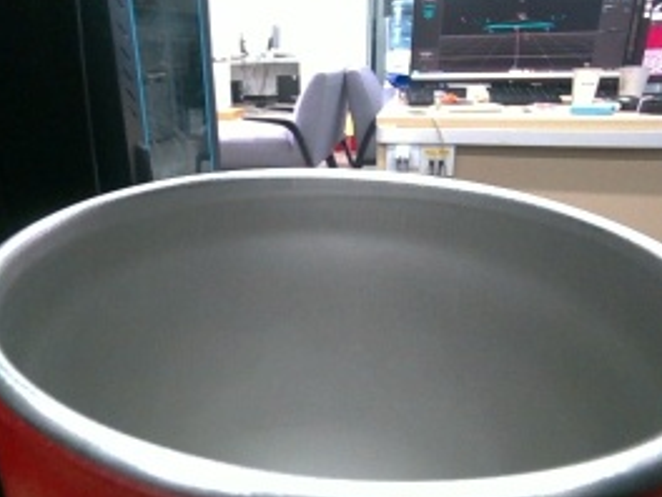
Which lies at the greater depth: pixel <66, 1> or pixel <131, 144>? pixel <131, 144>
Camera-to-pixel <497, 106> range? about 1.56m
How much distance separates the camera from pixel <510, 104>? about 1.62m
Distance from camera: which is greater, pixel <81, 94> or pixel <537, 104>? pixel <537, 104>
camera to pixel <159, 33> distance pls about 1.51m
